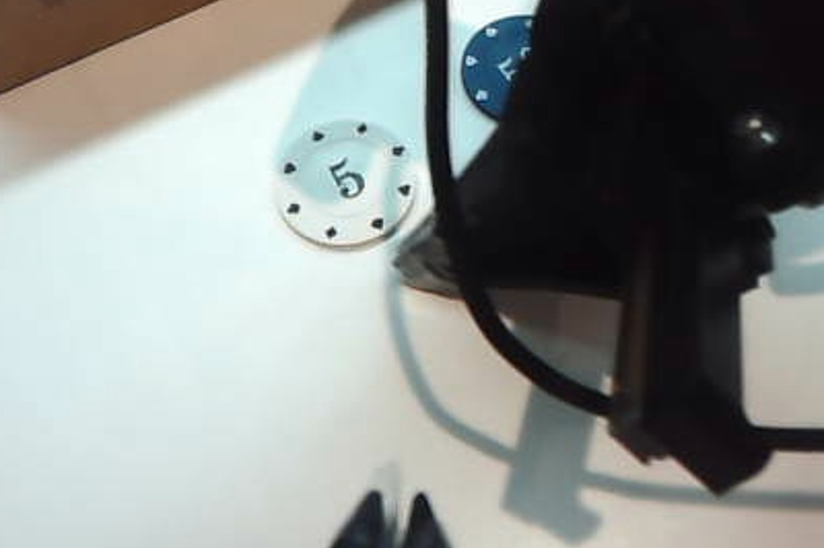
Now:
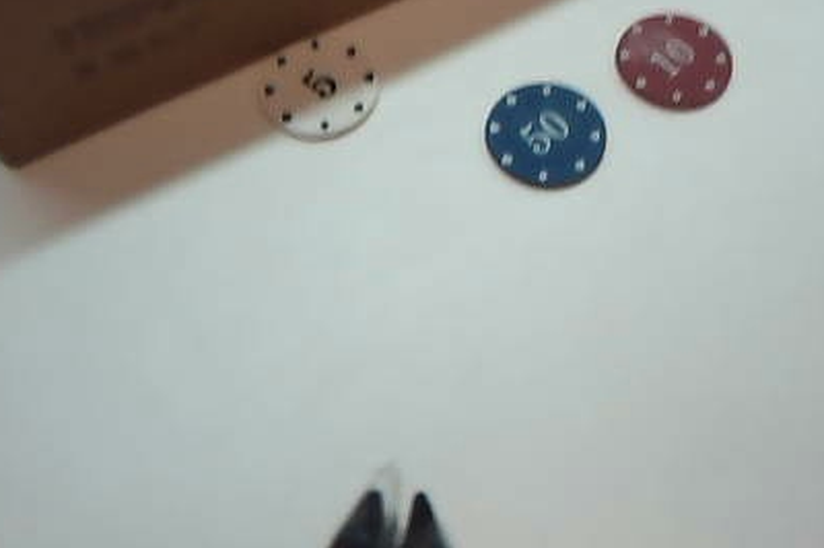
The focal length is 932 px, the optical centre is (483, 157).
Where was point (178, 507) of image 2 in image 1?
[155, 463]
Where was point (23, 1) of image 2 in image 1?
out of view
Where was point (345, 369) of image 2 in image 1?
[332, 319]
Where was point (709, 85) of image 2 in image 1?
hidden
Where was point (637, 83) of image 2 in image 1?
hidden
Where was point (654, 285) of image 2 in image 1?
hidden
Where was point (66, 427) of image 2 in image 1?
[37, 377]
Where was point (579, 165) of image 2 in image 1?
hidden
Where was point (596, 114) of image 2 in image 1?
hidden
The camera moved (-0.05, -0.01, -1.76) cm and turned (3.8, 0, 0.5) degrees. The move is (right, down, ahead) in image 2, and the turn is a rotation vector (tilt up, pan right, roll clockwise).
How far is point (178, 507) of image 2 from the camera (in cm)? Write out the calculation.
Same point in image 1: (155, 463)
Lens distortion: small
Corrected for the turn = (155, 463) rotated by (-3.8, 0, -0.5) degrees = (150, 536)
Shift in y = 536 − 507 = 29 px
Pixels from centre = 536 − 157 = 379 px
Depth = (focal length × move down − pixels from centre × move ahead) / shift = (932 × (-0.01) − 379 × (-1.76)) / 29 = (-9.32 − (-667.04)) / 29 = 657.72 / 29 = 22.7 cm
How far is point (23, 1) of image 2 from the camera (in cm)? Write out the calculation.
Same point in image 1: out of view, so can't triangulate
Estimated depth ≈ 24.2 cm
